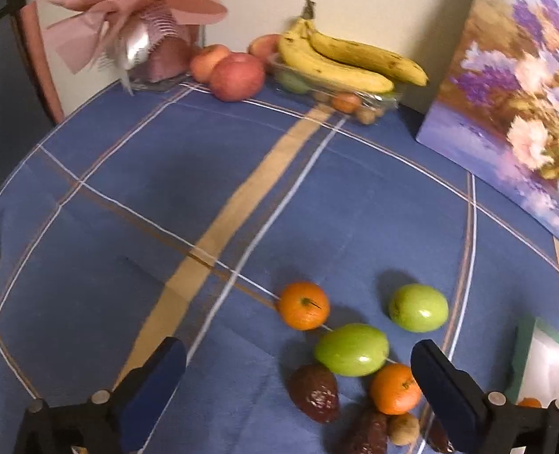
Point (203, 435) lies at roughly 14.3 centimetres from the camera.
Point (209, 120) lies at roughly 32.3 centimetres from the camera.
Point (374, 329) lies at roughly 16.8 centimetres from the camera.
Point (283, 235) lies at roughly 23.4 centimetres from the camera.
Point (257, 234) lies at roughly 23.3 centimetres from the camera.
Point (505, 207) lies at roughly 28.4 centimetres from the camera.
